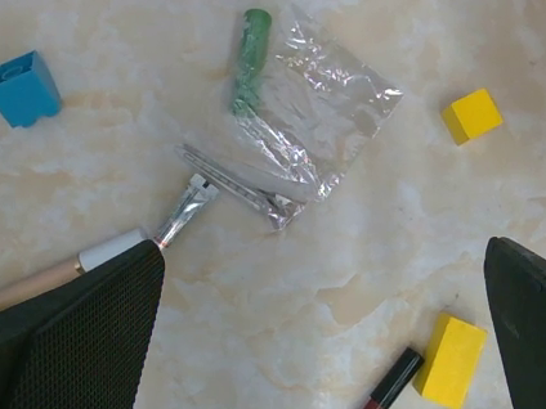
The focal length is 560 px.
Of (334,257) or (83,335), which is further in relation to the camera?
(334,257)

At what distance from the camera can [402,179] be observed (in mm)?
355

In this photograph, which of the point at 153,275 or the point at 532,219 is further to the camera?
the point at 532,219

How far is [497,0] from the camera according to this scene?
361mm

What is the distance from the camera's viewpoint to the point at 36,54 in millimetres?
357

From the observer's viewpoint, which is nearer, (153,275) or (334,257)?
(153,275)

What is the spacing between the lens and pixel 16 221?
36.4 cm

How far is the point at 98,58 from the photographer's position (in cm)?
37.0

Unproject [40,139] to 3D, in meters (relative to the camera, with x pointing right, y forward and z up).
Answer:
(-0.148, 0.368, 0.042)

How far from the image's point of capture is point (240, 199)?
359mm

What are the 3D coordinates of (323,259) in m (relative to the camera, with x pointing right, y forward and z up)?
(0.033, 0.354, -0.034)

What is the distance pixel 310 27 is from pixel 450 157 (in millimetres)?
126

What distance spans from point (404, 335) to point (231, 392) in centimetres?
11.3

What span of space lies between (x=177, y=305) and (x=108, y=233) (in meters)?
0.06

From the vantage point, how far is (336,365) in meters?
0.35

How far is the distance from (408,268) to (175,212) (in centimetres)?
15.1

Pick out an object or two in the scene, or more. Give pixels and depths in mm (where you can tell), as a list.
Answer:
- yellow cube (471, 116): 332 mm
- crumpled clear wrapper (320, 103)
- yellow block (450, 360): 322 mm
- blue block (22, 88): 342 mm
- short green tube (250, 62): 351 mm
- tan handle (90, 257)

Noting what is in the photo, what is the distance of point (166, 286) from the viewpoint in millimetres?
357
